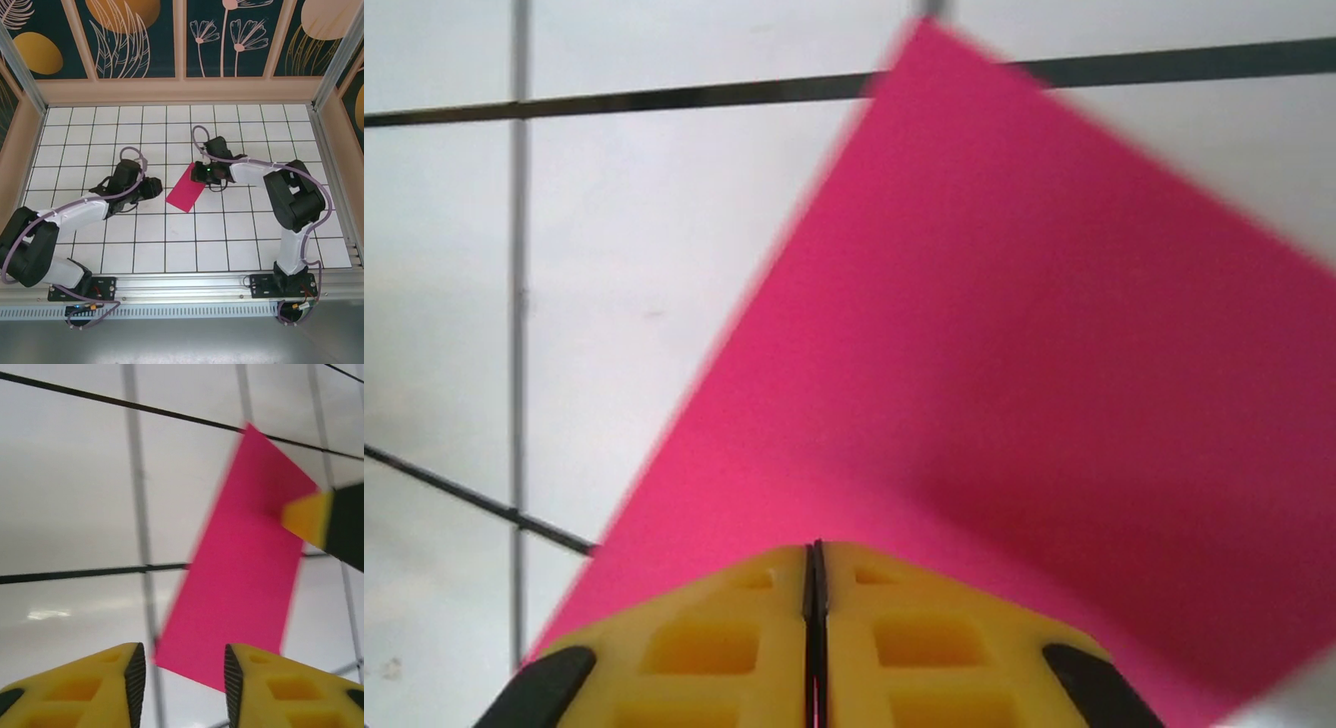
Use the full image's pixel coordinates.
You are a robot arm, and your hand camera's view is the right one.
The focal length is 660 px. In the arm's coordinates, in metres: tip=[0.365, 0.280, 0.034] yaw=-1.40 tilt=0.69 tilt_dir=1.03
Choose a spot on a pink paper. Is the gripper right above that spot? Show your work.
Pink paper: at (1020, 297)
Going straight down, the gripper lands at: (880, 535)
Error right in the image ≈ 0.023 m
Error up in the image ≈ 0.040 m
Image right, in the arm's axes = (cos(yaw), sin(yaw)) = (cos(-1.40), sin(-1.40)) = (0.170, -0.985)
Image up, in the arm's axes = (-sin(yaw), cos(yaw)) = (0.985, 0.170)
Move = error right · image right + error up · image up = 0.023 · (0.170, -0.985) + 0.040 · (0.985, 0.170) = (0.043, -0.016) m
New position = tip + move = (0.365, 0.280) + (0.043, -0.016) = (0.408, 0.264) m
Distance to move = √(0.043² + (-0.016)²) = 0.046 m
Lined up (within 0.02 m)? 0.046 ≥ 0.02, so no
